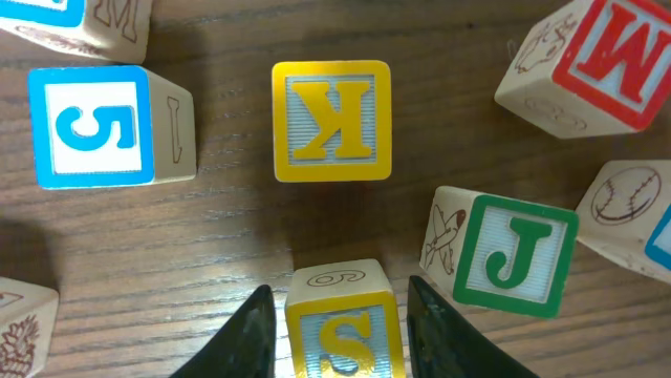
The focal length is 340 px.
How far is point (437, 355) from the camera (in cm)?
6.0
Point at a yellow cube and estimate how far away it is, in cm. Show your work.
Position in the image: (331, 95)
Edge pixels: (331, 61), (331, 181)
Apparent span = 181 - 61 = 120 px
Actual span: about 3.0 cm
Depth = focal length * actual span / apparent span = 340 * 3.0 / 120 = 8.5 cm
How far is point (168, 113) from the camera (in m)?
0.094
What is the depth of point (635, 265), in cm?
10.5
